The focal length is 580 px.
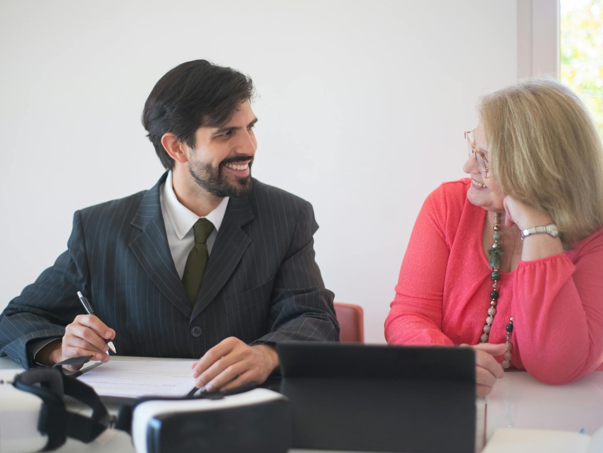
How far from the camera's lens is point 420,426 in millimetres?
839

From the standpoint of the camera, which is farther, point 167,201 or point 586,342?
point 167,201

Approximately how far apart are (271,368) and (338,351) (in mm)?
372

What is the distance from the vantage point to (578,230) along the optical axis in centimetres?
140

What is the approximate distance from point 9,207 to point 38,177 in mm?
218

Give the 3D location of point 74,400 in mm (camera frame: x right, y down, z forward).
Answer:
(-416, 318, 1062)

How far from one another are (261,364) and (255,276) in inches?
16.3

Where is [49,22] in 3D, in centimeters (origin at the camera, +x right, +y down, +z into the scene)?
(-120, -97, 276)

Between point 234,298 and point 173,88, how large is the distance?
632 mm

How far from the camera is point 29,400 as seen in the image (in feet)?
2.74

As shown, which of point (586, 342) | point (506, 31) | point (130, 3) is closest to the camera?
point (586, 342)

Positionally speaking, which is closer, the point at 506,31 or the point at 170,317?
the point at 170,317

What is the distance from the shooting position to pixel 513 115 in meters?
1.45

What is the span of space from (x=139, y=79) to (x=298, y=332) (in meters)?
1.78

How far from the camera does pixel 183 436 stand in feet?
2.42

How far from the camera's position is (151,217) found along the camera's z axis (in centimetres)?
160

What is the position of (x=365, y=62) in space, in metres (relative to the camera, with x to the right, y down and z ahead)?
(0.26, -0.68, 2.41)

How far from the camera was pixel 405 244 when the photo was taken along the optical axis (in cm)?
242

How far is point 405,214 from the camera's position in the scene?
7.90 feet

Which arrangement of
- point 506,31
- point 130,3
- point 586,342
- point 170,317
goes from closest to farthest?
1. point 586,342
2. point 170,317
3. point 506,31
4. point 130,3

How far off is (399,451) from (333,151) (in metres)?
1.77

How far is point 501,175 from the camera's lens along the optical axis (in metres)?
1.45

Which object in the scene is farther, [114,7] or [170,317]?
[114,7]
